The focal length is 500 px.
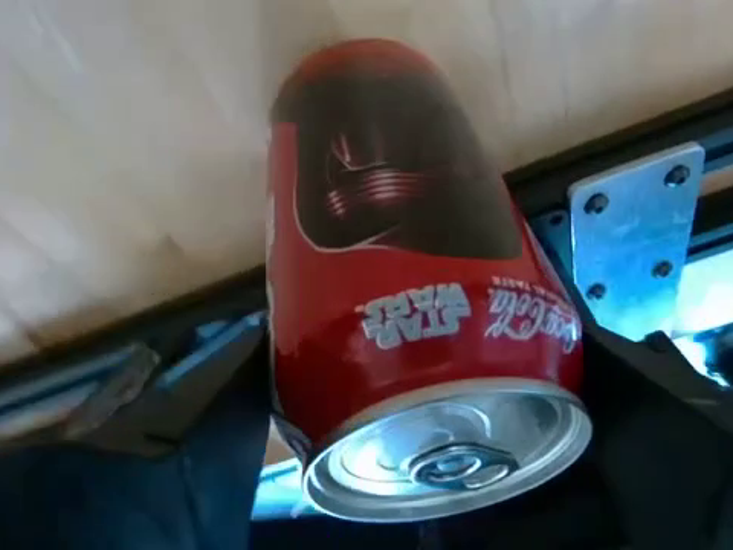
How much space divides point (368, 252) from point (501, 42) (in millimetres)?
110

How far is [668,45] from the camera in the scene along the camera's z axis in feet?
0.546

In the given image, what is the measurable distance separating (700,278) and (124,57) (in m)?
0.264

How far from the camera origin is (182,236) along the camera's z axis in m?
0.198

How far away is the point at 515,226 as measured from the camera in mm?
97

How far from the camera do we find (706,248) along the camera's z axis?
217 millimetres

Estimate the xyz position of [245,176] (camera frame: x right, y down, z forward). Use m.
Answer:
(-0.044, -0.036, 0.182)

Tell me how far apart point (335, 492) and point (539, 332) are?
46mm

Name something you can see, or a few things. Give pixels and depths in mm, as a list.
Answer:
- red can (406, 291): 81 mm

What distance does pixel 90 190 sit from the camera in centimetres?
17.9

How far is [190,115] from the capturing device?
0.539ft

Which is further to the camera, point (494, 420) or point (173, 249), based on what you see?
point (173, 249)

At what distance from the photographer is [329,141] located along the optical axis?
4.46 inches

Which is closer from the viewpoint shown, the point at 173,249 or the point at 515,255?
the point at 515,255

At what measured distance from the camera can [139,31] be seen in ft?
0.475

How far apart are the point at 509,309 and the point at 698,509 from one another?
0.124 ft

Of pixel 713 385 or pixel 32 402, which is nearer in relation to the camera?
pixel 713 385

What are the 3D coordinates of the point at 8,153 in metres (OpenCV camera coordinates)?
(-0.119, -0.040, 0.166)
